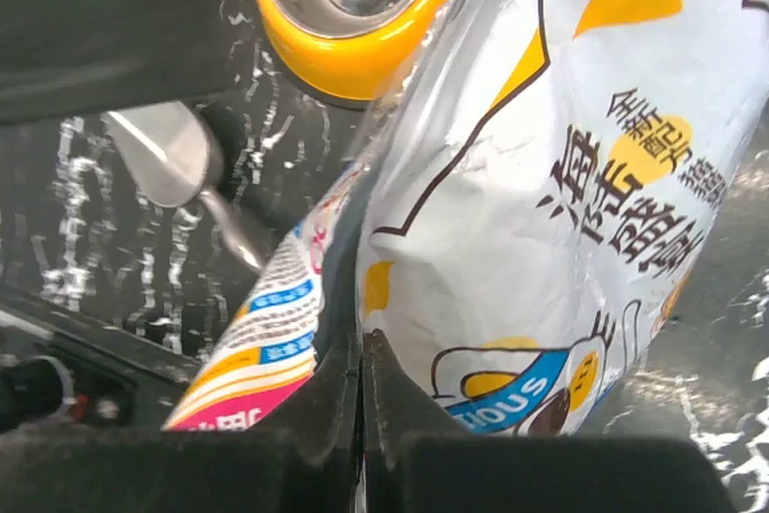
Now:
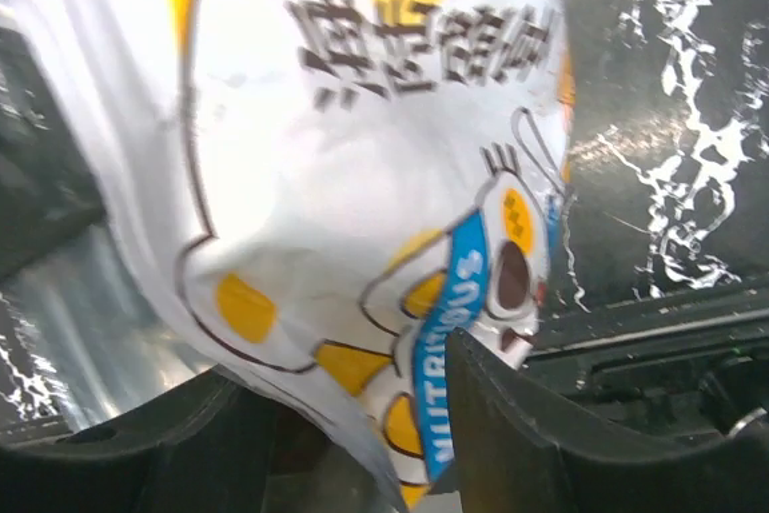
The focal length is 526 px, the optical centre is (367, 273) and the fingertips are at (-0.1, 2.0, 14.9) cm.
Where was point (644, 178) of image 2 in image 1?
[696, 435]
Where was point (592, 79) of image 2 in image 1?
[698, 327]
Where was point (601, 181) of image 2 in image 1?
[657, 414]
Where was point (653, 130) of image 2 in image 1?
[727, 400]
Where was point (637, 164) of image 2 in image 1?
[697, 420]
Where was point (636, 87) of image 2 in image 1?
[731, 357]
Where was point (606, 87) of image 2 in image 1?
[706, 341]
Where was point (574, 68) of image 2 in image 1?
[687, 300]
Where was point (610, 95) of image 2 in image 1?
[706, 350]
